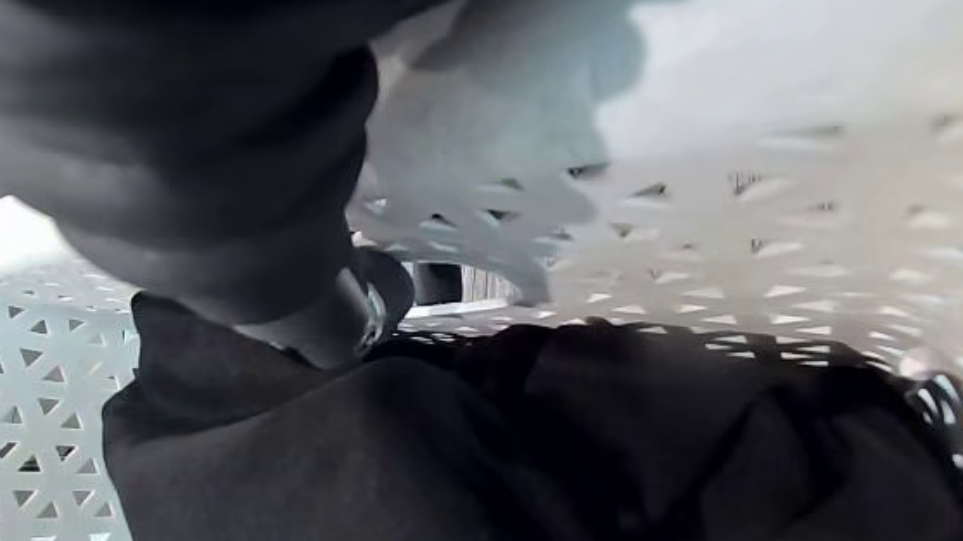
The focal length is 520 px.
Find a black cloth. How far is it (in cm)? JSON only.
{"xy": [599, 472], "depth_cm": 14.4}
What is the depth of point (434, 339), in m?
0.175
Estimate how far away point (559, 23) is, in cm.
5.9
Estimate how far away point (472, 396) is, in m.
0.148
